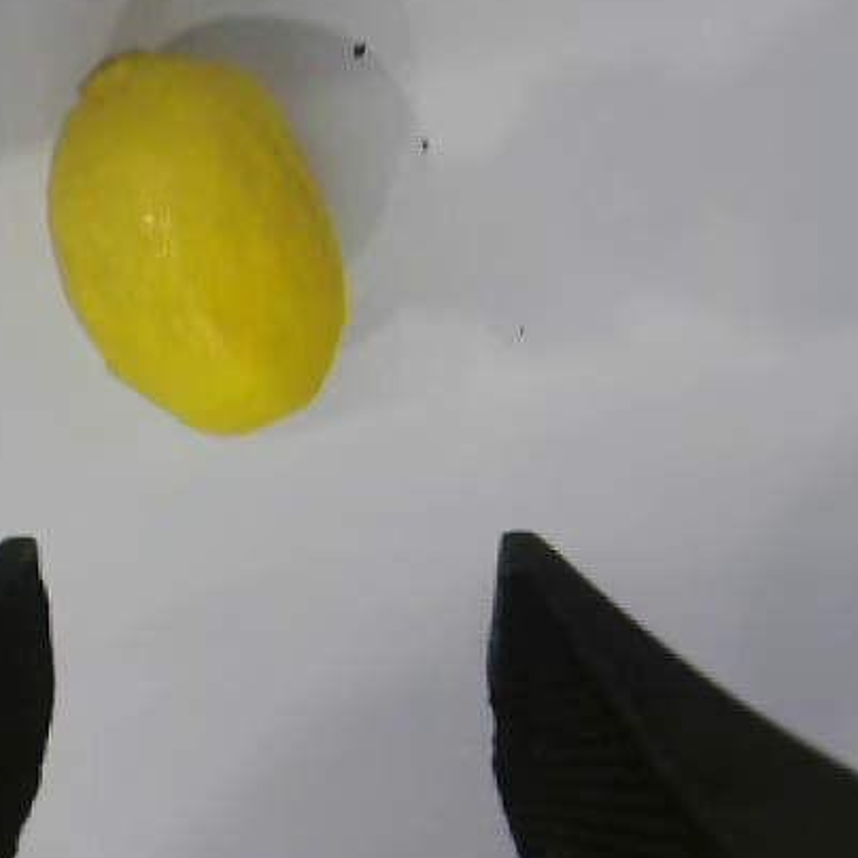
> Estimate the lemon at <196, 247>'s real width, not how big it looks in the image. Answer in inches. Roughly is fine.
The lemon at <196, 247> is roughly 2 in across.
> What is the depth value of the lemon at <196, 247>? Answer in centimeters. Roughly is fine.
From the viewpoint of this photo, the lemon at <196, 247> is 17 cm away.
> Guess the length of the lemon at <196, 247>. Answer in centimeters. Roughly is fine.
At full length, the lemon at <196, 247> measures close to 7 cm.
